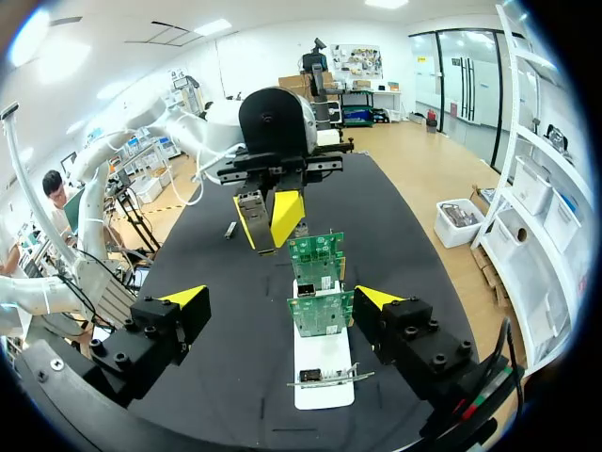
**Quick sanity check: point (376,91) more than 5m out from the camera?
[A] Yes
[B] No**
[B]

**Can you tell me which is farther away, point (329,205) or point (184,196)?
[A] point (184,196)
[B] point (329,205)**
[A]

**What's the distance from my viewpoint to point (245,53)?
[A] 4.38m
[B] 2.48m**
[B]

